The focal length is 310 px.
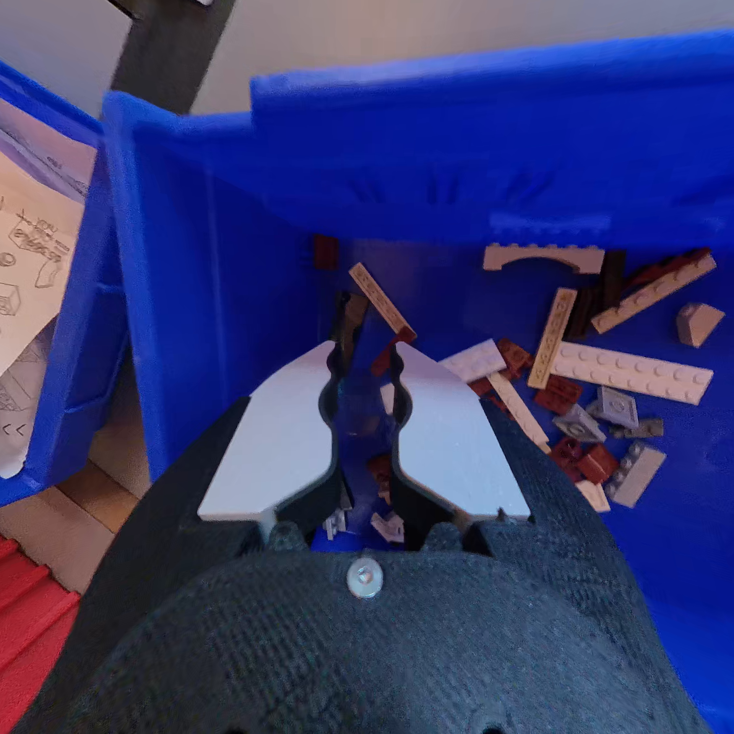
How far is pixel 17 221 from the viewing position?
15.4cm

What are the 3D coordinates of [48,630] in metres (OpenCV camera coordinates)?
(-0.229, 0.190, 0.221)

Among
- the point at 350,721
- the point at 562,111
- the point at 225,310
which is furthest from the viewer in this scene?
the point at 225,310

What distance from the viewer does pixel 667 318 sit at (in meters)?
0.139

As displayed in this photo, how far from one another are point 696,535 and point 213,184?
0.874 feet

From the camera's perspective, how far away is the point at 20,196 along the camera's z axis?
0.149 meters

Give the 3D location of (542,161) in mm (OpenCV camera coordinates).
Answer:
(42, -49, 73)

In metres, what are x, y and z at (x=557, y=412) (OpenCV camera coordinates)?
(0.095, 0.023, 0.154)

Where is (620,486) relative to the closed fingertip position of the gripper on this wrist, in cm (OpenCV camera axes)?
(12.7, 6.8, 0.9)

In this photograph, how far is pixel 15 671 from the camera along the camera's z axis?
0.199m

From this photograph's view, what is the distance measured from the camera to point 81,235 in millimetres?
134

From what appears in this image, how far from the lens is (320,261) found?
15.2cm

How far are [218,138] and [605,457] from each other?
0.662 feet

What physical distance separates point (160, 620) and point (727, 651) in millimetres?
250

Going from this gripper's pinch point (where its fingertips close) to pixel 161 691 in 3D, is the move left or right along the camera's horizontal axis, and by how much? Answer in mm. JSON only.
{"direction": "left", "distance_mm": 25}

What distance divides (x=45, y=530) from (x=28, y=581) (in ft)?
0.125

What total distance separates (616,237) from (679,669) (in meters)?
0.197

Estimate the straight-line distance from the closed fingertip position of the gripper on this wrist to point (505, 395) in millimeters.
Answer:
76

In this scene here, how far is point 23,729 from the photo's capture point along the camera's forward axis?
3.9 centimetres

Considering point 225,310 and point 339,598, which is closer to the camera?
point 339,598

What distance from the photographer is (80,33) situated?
0.536 feet

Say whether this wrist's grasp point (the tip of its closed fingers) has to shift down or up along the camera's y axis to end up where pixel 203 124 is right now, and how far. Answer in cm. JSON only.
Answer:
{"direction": "up", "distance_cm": 4.7}

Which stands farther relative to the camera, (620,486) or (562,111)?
(620,486)

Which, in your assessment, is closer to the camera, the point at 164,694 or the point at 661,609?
the point at 164,694

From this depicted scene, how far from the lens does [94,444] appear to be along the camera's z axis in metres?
0.233

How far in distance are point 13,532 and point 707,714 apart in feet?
1.414

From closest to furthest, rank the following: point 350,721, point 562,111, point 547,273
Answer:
point 350,721, point 562,111, point 547,273
